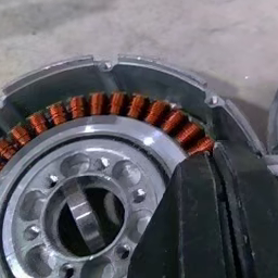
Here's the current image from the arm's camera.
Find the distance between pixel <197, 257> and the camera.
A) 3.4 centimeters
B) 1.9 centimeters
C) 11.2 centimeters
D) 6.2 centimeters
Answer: D)
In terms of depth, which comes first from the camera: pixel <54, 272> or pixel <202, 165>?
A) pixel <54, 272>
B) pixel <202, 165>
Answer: B)
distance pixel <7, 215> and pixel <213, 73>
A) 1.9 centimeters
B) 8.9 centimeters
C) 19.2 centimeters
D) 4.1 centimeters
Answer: B)
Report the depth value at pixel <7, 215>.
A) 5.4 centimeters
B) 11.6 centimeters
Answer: B)
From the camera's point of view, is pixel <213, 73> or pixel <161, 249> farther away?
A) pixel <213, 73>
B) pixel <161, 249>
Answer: A)
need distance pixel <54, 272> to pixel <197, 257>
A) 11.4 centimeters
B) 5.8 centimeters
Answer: B)
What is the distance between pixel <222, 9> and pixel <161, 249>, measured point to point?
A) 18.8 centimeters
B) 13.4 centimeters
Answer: B)
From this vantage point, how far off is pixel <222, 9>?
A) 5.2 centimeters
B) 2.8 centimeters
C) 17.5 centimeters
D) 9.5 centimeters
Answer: C)
